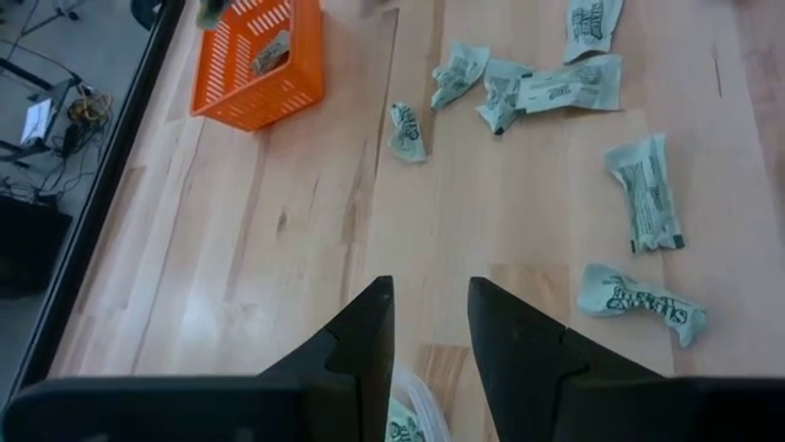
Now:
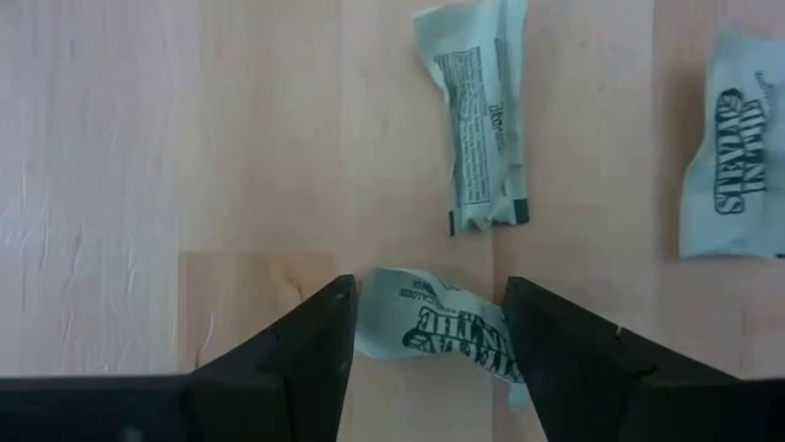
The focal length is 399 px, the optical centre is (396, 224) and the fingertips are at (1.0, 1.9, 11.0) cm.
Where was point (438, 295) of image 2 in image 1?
[625, 283]
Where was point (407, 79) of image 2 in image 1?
[603, 180]
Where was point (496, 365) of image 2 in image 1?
[663, 312]
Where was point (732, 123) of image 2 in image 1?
out of view
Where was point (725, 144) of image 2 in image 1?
out of view
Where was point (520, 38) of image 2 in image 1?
[663, 154]
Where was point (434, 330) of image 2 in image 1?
[623, 297]
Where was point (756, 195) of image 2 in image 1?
out of view
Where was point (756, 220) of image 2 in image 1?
out of view
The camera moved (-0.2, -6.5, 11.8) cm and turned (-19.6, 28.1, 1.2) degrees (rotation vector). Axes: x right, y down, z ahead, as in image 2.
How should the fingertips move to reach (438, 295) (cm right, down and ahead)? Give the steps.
In image 1: (625, 283)
Lens distortion: small
Without the rotation = (625, 283) rotated by (19.6, -28.1, -1.2) degrees = (407, 141)
Disparity in y = 141 - 295 = -154 px
Pixels from centre = 141 - 224 = -83 px
Depth = (focal length · move down - pixels from centre · move ahead) / disparity = (399 · (-6.5) - (-83) · 11.8) / (-154) = (-2593.5 - (-979.4)) / (-154) = -1614.1 / (-154) = 10.5 cm
Right of the camera = (x - centre x) · depth / focal length = (438 - 396) · 10.5 / 399 = 1.1 cm
Down from the camera = (y - centre y) · depth / focal length = (295 - 224) · 10.5 / 399 = 1.9 cm
From the fingertips = (right, down, depth) - fingertips = (1.1, 1.9, 10.5) - (1.0, 1.9, 11.0) = (0.1, 0.0, -0.5) cm
Between the fingers? yes
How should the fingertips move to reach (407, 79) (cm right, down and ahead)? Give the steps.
In image 1: (603, 180)
Lens distortion: small
Without the rotation = (603, 180) rotated by (19.6, -28.1, -1.2) degrees = (396, 40)
Disparity in y = 40 - 79 = -39 px
Pixels from centre = 40 - 224 = -184 px
Depth = (focal length · move down - pixels from centre · move ahead) / disparity = (399 · (-6.5) - (-184) · 11.8) / (-39) = (-2593.5 - (-2171.2)) / (-39) = -422.3 / (-39) = 10.8 cm
Right of the camera = (x - centre x) · depth / focal length = (407 - 396) · 10.8 / 399 = 0.3 cm
Down from the camera = (y - centre y) · depth / focal length = (79 - 224) · 10.8 / 399 = -3.9 cm
From the fingertips = (right, down, depth) - fingertips = (0.3, -3.9, 10.8) - (1.0, 1.9, 11.0) = (-0.7, -5.8, -0.2) cm
Between the fingers? no
